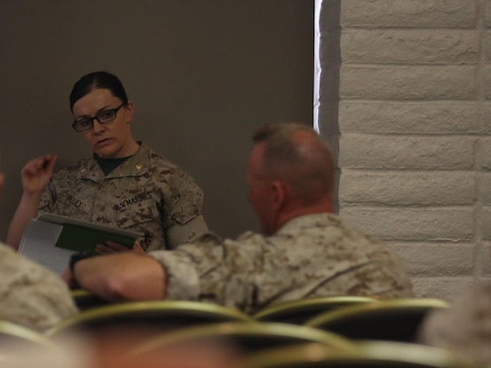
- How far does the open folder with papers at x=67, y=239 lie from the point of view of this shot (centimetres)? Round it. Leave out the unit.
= 416
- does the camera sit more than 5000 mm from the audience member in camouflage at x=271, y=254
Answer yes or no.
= no
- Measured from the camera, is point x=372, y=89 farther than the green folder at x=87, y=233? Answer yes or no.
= yes
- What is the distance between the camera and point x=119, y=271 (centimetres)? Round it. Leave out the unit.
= 343
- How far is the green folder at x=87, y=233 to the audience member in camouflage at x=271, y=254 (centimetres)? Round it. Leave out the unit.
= 75
